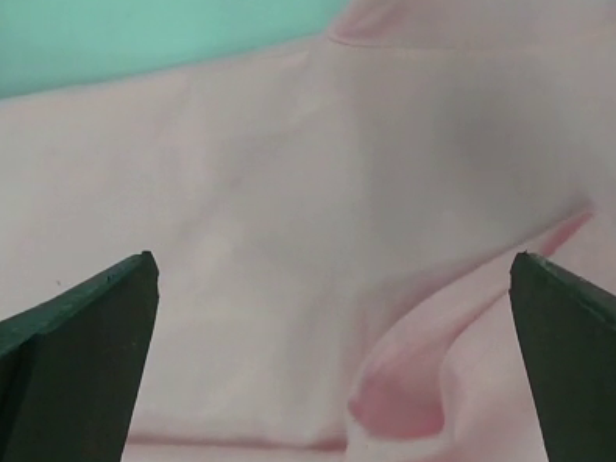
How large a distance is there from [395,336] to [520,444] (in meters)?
0.07

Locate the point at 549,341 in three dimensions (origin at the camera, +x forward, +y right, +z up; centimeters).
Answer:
(12.1, 4.8, -2.2)

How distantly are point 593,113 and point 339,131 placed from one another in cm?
11.4

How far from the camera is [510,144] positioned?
261 millimetres

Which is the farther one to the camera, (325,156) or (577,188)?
(325,156)

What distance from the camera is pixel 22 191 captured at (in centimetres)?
38.2

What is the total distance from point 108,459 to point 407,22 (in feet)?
0.75

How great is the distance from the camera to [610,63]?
0.24 meters

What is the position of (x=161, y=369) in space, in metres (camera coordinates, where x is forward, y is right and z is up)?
(0.345, -0.081, -0.075)

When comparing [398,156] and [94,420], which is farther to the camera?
[398,156]

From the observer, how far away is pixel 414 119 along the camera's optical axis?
0.28 meters

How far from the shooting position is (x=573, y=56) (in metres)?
0.25

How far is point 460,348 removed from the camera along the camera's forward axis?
0.888 feet

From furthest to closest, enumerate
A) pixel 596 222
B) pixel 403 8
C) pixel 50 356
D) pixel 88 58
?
pixel 88 58
pixel 403 8
pixel 596 222
pixel 50 356

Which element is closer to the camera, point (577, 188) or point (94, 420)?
point (94, 420)

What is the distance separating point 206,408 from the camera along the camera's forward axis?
13.08 inches

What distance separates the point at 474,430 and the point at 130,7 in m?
0.29

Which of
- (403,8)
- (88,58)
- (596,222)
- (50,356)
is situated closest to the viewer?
(50,356)

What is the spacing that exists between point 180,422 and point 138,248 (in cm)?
9.8

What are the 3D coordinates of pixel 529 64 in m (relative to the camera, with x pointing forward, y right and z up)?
(0.257, 0.096, 0.072)

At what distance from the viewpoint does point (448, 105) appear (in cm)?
27.2

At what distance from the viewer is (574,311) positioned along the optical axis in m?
0.11

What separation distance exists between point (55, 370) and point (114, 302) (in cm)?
2.6
